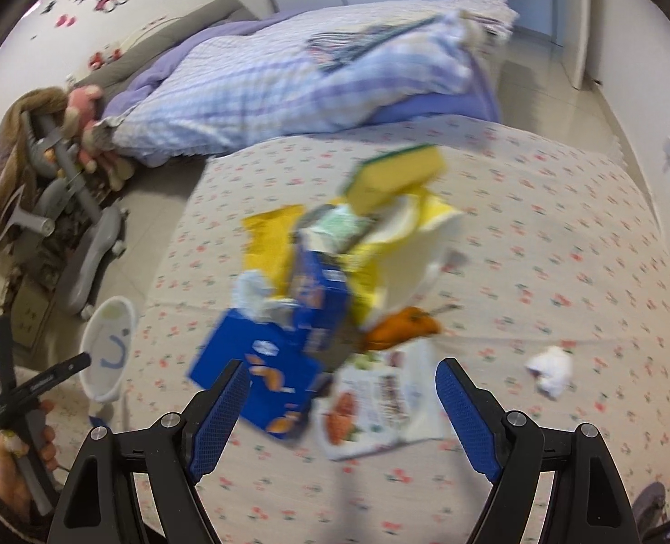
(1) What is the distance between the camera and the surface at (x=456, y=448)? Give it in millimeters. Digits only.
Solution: 168
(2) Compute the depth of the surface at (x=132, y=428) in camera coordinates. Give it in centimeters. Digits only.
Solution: 23.9
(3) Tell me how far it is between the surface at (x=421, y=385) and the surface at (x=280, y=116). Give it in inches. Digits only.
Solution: 17.8
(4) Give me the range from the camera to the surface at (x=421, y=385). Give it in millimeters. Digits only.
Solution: 199
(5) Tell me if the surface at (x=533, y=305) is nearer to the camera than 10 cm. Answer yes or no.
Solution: no
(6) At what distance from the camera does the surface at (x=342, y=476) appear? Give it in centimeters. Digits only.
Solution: 17.6
